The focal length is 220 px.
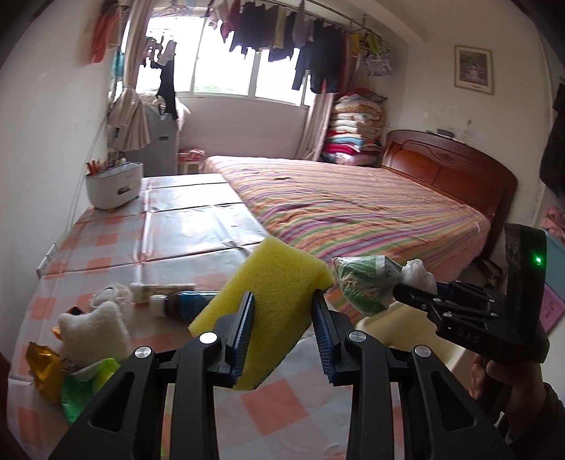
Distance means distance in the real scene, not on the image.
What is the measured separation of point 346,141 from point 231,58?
181.3cm

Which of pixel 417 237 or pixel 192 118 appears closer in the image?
pixel 417 237

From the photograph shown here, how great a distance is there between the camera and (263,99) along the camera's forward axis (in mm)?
2503

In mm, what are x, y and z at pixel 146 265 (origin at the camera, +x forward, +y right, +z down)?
(355, -257, 64)

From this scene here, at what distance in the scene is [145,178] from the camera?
33.44 inches

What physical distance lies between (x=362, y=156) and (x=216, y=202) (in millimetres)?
2301

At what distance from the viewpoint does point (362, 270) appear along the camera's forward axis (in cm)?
20.5

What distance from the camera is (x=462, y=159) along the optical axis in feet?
5.159

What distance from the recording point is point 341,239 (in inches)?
21.40

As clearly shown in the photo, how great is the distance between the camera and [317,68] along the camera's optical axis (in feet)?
6.712

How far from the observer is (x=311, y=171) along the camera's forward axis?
1.336m

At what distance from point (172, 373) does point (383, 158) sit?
2.844 m

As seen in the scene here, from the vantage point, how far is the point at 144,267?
0.350 metres

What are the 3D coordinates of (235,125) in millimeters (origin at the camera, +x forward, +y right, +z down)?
(2507, -590, -1306)

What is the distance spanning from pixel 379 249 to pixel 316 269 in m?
0.461

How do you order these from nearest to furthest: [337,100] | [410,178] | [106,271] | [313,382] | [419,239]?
[313,382] → [106,271] → [419,239] → [410,178] → [337,100]

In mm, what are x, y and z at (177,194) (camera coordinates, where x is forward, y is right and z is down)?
(703, -368, -127)

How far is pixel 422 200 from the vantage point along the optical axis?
50.51 inches

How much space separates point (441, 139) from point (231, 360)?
2621mm

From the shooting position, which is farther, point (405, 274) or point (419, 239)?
point (419, 239)

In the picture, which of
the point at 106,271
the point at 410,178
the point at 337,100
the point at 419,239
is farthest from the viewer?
the point at 337,100

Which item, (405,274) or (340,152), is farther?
(340,152)

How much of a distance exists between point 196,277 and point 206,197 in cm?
42.0
